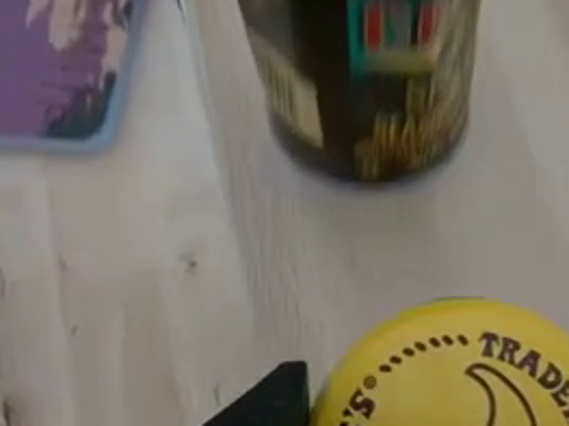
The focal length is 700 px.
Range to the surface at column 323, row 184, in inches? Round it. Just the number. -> 13
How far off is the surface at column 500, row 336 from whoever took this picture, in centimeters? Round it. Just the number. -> 10
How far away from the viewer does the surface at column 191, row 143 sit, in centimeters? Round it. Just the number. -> 35
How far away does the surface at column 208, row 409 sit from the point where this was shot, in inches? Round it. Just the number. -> 12
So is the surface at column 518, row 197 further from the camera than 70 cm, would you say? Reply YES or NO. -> NO
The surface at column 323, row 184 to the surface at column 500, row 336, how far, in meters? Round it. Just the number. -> 0.24
